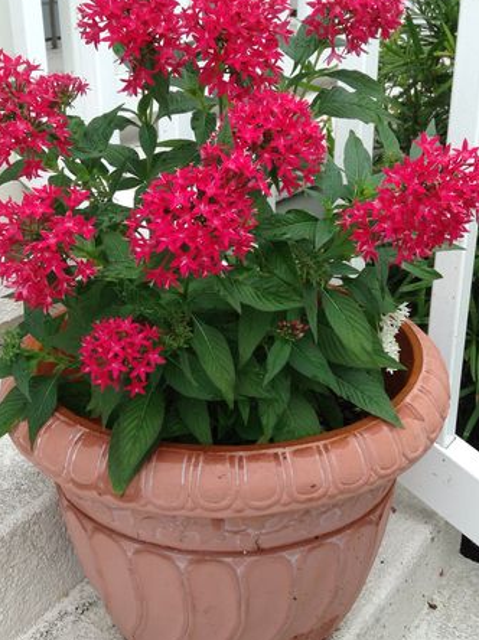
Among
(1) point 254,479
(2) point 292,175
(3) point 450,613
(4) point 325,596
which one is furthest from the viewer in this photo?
(3) point 450,613

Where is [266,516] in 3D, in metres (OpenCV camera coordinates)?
(0.03, 0.23, 0.96)

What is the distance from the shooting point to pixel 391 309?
104cm

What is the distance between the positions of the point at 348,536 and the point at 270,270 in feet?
1.26

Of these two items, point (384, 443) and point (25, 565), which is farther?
point (25, 565)

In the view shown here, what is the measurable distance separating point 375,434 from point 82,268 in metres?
0.41

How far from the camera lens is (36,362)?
38.4 inches

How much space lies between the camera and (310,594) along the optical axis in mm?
1076

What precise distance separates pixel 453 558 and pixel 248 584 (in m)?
0.70

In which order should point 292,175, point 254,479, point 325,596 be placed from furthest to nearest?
point 325,596, point 254,479, point 292,175

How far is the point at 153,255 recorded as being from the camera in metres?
0.75

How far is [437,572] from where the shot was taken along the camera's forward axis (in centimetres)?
154

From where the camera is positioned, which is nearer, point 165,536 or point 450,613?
point 165,536

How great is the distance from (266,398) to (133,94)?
0.37m

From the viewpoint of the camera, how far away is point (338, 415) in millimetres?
1101

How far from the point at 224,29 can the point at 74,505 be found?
64 centimetres

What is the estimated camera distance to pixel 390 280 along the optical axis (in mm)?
1736

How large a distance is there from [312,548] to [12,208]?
1.83ft

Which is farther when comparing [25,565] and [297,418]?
[25,565]

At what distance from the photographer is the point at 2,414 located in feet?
3.25

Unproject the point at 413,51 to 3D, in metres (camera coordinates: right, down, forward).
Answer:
(0.34, -0.52, 1.62)

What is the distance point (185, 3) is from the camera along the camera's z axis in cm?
159

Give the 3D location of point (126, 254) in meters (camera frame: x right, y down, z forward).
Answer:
(-0.12, -0.07, 0.87)
